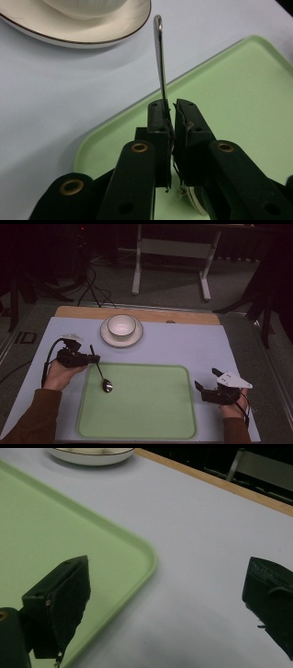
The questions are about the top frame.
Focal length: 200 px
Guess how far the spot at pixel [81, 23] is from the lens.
22.2 cm
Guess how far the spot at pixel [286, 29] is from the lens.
42.7 cm
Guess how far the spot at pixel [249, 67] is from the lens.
31.0 cm
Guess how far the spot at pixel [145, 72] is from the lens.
23.5 cm
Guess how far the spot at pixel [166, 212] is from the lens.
17.2 cm
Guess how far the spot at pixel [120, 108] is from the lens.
20.3 cm
